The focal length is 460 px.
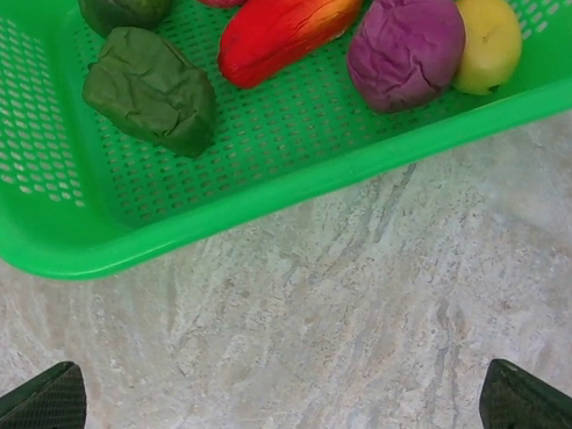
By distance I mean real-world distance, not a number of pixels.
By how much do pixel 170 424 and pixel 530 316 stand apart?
0.803 ft

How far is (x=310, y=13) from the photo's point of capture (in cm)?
29.8

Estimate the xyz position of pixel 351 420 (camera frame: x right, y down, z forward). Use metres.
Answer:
(0.042, 0.131, 0.287)

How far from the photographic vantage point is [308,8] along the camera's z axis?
0.298 m

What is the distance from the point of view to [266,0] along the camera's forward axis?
0.982 feet

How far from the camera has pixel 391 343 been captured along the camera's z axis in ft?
0.975

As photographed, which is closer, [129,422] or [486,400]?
[486,400]

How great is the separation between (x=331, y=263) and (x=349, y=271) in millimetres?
13

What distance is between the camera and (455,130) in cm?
22.5

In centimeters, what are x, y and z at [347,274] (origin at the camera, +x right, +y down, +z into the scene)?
(4.1, 4.1, 30.7)

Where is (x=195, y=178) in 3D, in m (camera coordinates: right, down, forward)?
(-0.063, -0.025, 0.318)

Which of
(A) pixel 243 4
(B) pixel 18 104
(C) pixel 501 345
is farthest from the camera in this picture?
(A) pixel 243 4

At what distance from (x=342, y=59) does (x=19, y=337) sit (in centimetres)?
29.9

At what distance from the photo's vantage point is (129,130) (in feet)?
0.963

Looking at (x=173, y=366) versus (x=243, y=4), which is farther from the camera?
(x=243, y=4)

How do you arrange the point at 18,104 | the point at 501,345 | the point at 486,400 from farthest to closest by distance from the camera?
the point at 501,345 > the point at 18,104 > the point at 486,400

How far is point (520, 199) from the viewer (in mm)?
317

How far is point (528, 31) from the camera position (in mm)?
304

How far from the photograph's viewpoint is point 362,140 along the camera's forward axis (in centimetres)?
32.3

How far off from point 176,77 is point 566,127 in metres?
0.273

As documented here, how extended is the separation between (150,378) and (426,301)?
0.618 feet

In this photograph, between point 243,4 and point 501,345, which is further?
point 243,4

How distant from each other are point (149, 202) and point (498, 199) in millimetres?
242
